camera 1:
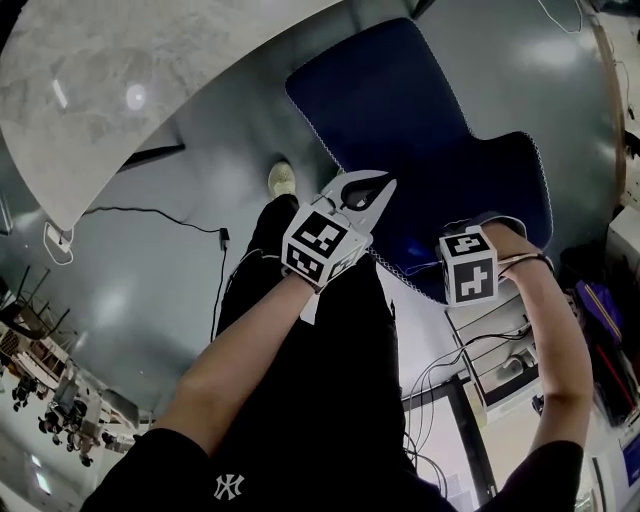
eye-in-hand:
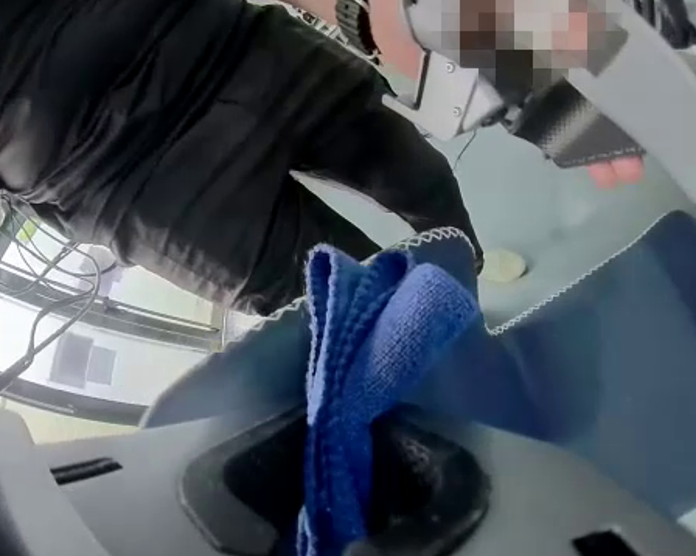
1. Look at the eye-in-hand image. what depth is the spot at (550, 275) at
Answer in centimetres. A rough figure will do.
58 cm
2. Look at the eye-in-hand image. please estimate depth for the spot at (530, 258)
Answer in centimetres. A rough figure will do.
64 cm
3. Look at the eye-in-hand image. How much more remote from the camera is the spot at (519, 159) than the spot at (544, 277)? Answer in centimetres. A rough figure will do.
12 cm
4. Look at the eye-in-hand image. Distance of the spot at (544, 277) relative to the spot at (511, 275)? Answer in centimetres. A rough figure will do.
10 cm
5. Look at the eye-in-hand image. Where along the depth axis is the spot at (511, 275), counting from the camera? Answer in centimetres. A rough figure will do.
66 cm
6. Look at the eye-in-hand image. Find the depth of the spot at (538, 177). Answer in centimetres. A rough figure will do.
66 cm
